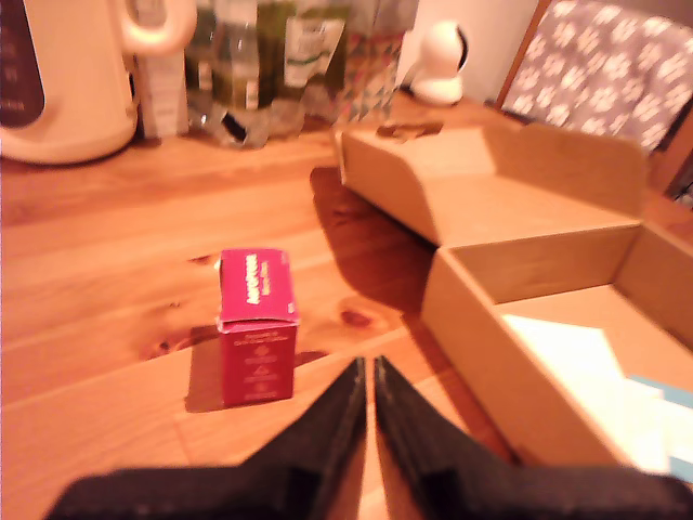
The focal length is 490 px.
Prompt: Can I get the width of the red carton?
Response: Maybe 44 mm.

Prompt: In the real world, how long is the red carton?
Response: About 99 mm, I think.

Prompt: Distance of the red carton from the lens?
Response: 282 mm, roughly.

